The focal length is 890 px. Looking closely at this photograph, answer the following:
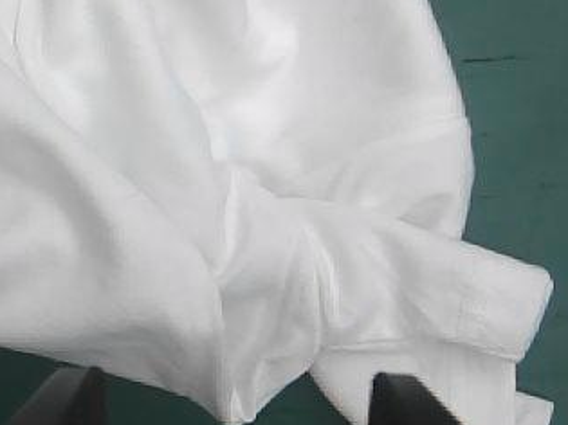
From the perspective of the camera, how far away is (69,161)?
24.3 centimetres

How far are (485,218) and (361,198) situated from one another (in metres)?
0.043

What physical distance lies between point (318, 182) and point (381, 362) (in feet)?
0.199

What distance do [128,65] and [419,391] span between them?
0.567 feet

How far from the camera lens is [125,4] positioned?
0.258 meters

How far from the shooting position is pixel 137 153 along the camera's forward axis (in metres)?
0.260

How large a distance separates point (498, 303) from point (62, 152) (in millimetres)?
136

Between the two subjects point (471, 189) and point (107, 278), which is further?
point (471, 189)

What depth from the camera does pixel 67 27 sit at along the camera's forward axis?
259mm

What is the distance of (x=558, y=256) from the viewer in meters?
0.296

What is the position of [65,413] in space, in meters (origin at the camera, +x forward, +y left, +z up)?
(0.101, 0.025, -0.023)

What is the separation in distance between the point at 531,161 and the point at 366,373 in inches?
3.45

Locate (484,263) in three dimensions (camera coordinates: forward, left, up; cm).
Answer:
(27.3, -6.0, -1.5)

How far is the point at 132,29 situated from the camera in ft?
0.843

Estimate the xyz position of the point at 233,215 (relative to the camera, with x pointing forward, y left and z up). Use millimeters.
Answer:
(265, 15, -1)

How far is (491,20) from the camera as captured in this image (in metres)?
0.298

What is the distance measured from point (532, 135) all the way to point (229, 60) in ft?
0.334

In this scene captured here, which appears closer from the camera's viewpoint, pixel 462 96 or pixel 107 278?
pixel 107 278

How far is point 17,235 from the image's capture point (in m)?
0.251

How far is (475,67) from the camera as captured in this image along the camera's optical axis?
11.73 inches
